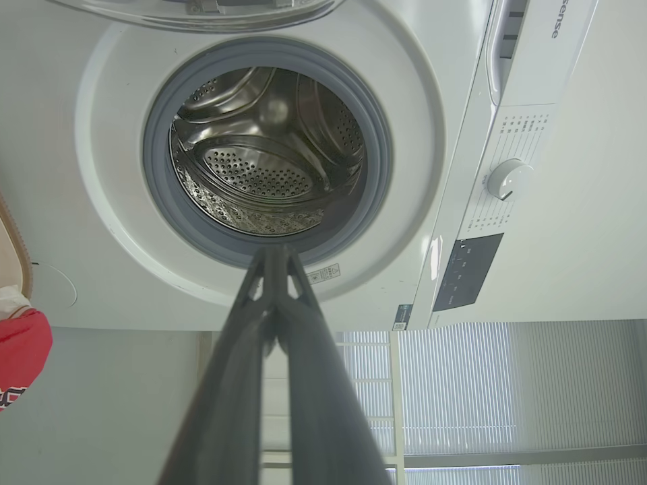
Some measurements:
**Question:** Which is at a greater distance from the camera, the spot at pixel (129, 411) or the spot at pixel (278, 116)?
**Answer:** spot at pixel (129, 411)

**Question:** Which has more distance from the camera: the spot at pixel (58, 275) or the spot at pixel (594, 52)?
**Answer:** spot at pixel (58, 275)

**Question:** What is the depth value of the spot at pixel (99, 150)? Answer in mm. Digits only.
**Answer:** 415

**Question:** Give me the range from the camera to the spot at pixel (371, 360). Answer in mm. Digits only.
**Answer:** 1928

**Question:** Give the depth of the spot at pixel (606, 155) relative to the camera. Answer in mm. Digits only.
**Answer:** 498

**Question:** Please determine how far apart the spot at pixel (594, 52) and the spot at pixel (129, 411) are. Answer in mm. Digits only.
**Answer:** 1314

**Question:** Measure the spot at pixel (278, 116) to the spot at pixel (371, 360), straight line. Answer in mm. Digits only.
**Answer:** 1735

